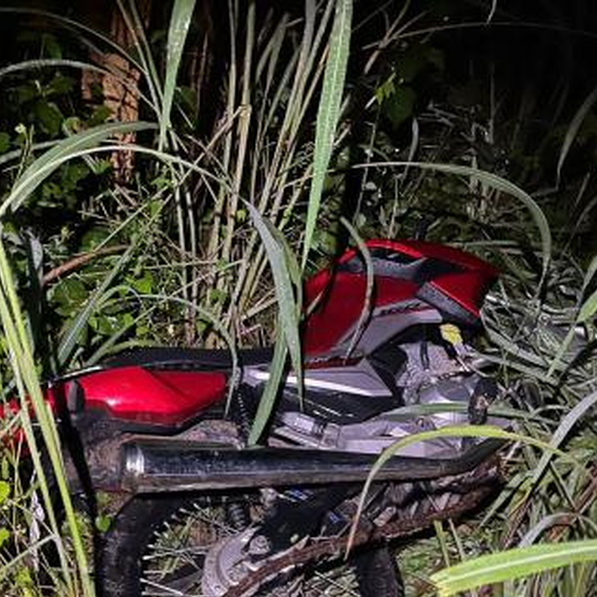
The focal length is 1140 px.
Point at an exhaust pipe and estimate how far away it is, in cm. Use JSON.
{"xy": [271, 465], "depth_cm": 234.6}
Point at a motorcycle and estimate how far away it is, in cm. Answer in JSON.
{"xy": [284, 485], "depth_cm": 239.0}
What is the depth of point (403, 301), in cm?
273.1
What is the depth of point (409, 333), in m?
2.739
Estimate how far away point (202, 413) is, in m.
2.493
